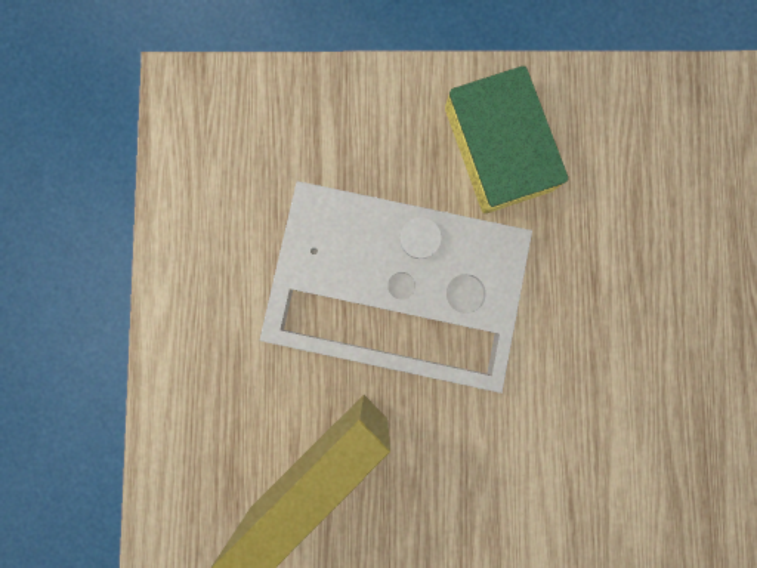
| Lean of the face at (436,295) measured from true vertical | 90 degrees |
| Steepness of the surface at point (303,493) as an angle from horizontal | 0 degrees |
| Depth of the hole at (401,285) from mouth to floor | 6 millimeters |
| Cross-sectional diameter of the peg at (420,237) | 31 millimeters |
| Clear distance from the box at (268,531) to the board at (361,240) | 25 millimeters |
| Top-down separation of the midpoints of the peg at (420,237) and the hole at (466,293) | 55 millimeters |
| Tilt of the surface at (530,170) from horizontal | 0 degrees |
